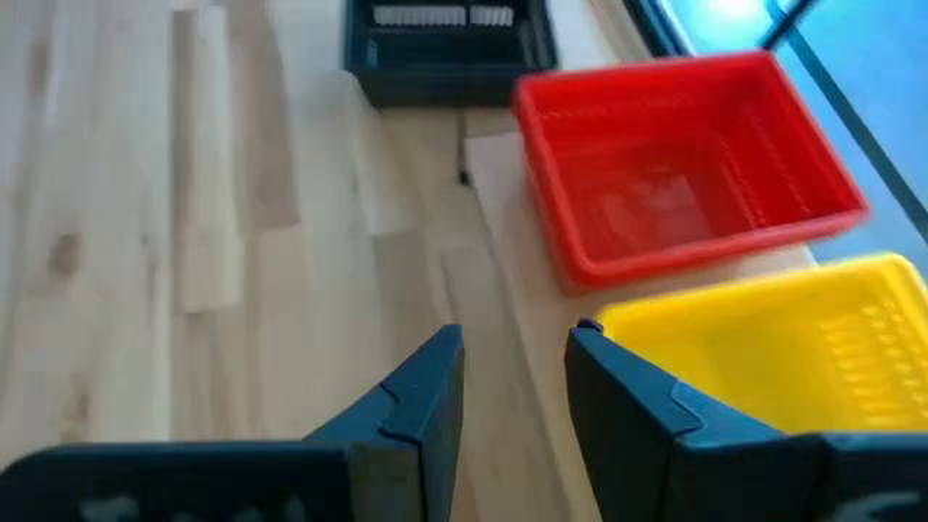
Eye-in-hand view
Input: As seen in the frame, should the yellow basket at 785,348 be carried up or down to reach the red basket at 682,160?
Output: up
Input: What's the sideways direction that gets the gripper clear of the yellow basket at 785,348?
Output: left
Input: Could you check whether the gripper is right or left of the red basket at 682,160 in this image?
Output: left
